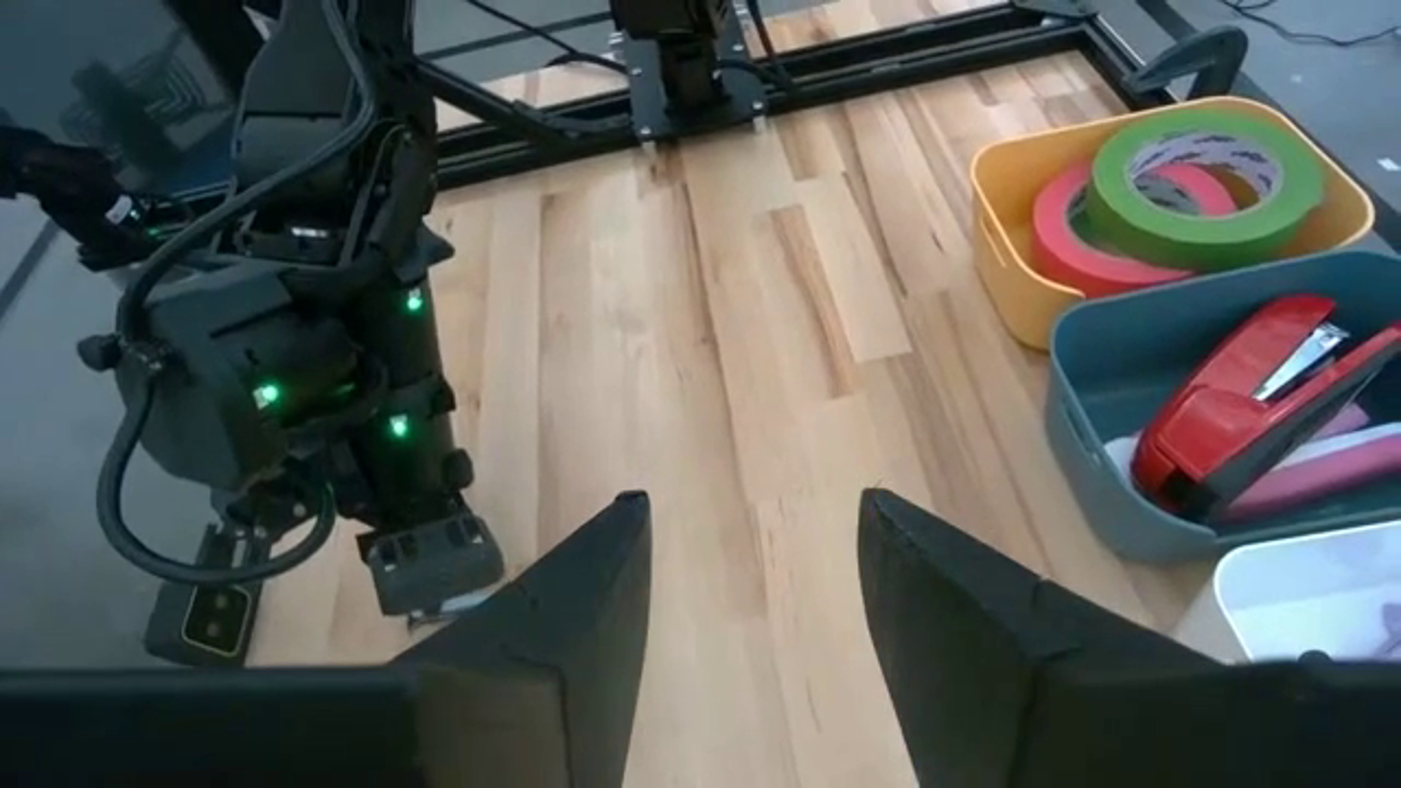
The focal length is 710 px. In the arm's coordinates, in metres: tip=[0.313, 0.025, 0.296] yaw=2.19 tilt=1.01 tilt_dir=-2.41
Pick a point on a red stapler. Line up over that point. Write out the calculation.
Red stapler: at (1272, 384)
Going straight down, the gripper lands: below the image
Offset right in the image ≈ 0.250 m
Offset up in the image ≈ 0.173 m
Image right, in the arm's axes = (cos(yaw), sin(yaw)) = (cos(2.19), sin(2.19)) = (-0.580, 0.814)
Image up, in the arm's axes = (-sin(yaw), cos(yaw)) = (-0.814, -0.580)
Move = offset right · image right + offset up · image up = 0.250 · (-0.580, 0.814) + 0.173 · (-0.814, -0.580) = (-0.286, 0.103) m
Goal = tip + move = (0.313, 0.025) + (-0.286, 0.103) = (0.027, 0.128) m
Length of the move = √((-0.286)² + 0.103²) = 0.304 m
Lined up already (within 0.02 m)? 0.304 ≥ 0.02, so no
